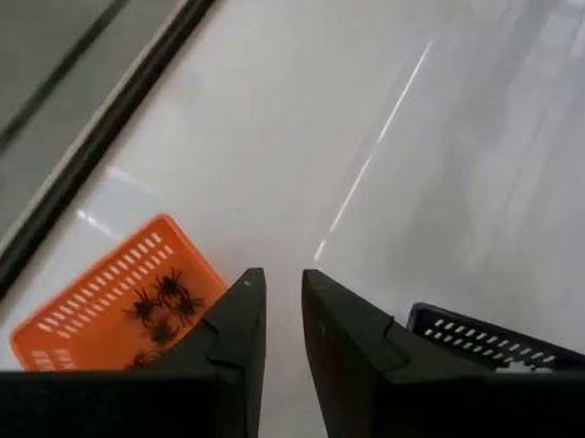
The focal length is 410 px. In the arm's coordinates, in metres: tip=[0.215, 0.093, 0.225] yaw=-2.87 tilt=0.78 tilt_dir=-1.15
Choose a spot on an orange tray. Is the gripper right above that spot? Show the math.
Orange tray: pixel (94, 324)
Spot straight below the gripper: (304, 360)
Error right in the image ≈ -0.178 m
Error up in the image ≈ 0.030 m
Image right, in the arm's axes = (cos(yaw), sin(yaw)) = (cos(-2.87), sin(-2.87)) = (-0.963, -0.268)
Image up, in the arm's axes = (-sin(yaw), cos(yaw)) = (0.268, -0.963)
Move = error right × image right + error up × image up = -0.178 × (-0.963, -0.268) + 0.030 × (0.268, -0.963) = (0.179, 0.019) m
New position = tip + move = (0.215, 0.093) + (0.179, 0.019) = (0.394, 0.112) m
Distance to move = √(0.179² + 0.019²) = 0.180 m
Lined up (within 0.02 m)? 0.180 ≥ 0.02, so no
